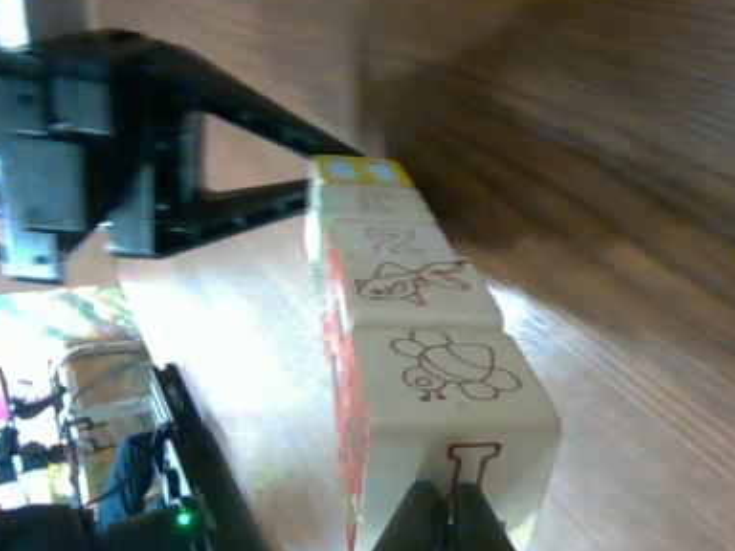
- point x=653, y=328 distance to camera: 14 cm
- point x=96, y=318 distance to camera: 239 cm
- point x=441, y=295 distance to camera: 12 cm
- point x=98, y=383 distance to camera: 215 cm
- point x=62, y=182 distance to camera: 18 cm
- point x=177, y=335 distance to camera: 58 cm
